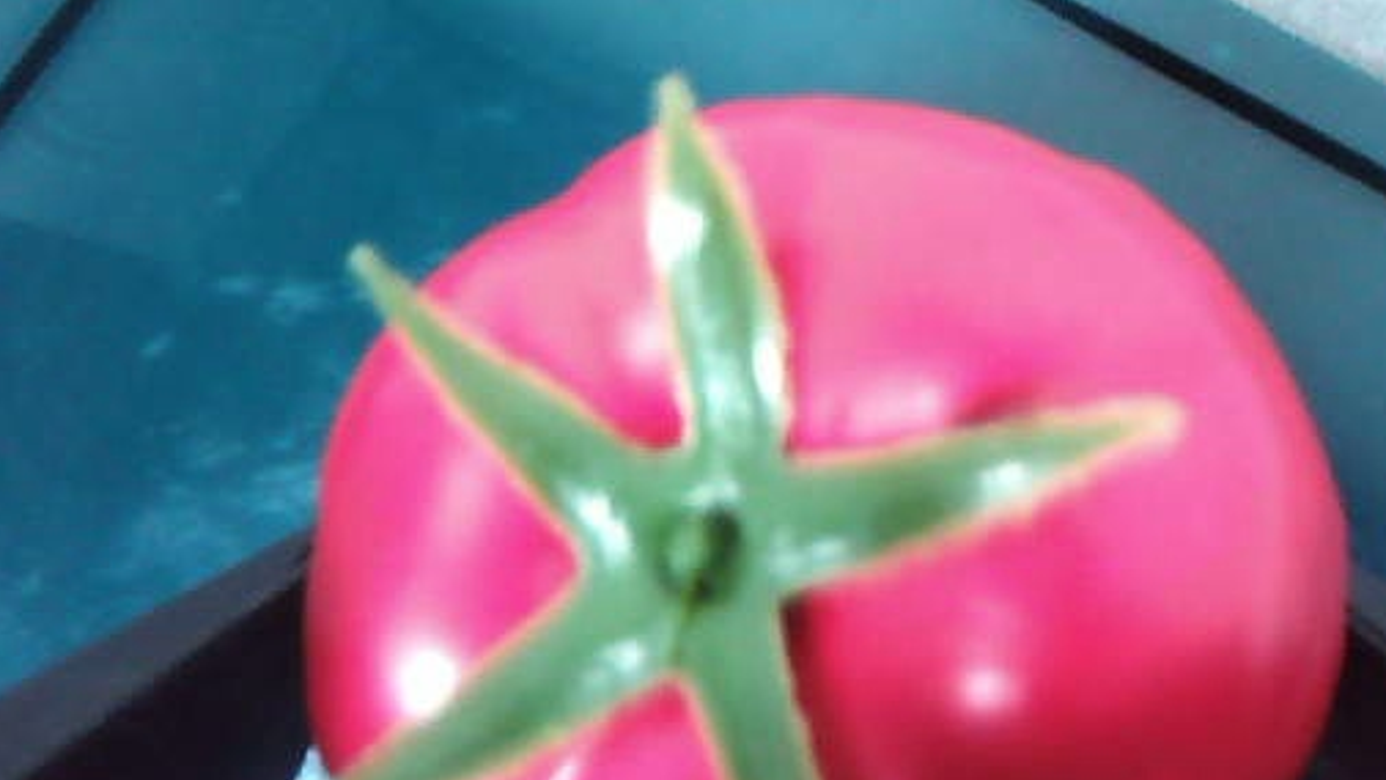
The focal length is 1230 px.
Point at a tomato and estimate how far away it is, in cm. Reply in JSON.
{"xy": [1038, 701], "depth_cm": 6.9}
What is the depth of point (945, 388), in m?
0.074
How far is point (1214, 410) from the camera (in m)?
0.077
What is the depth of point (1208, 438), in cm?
7.6
